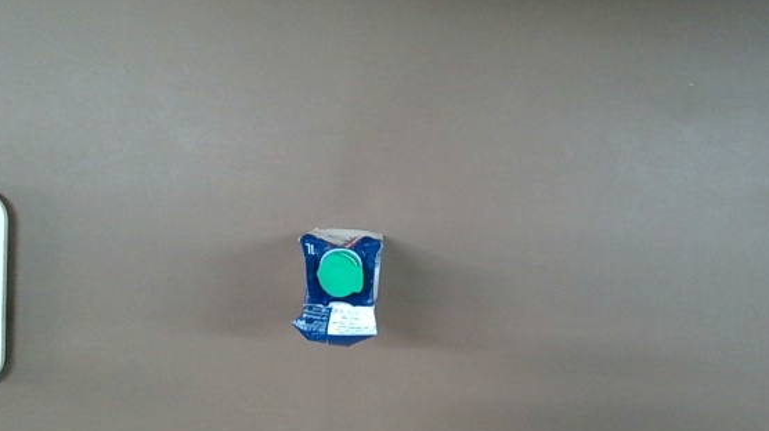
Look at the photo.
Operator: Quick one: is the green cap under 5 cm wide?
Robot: Yes
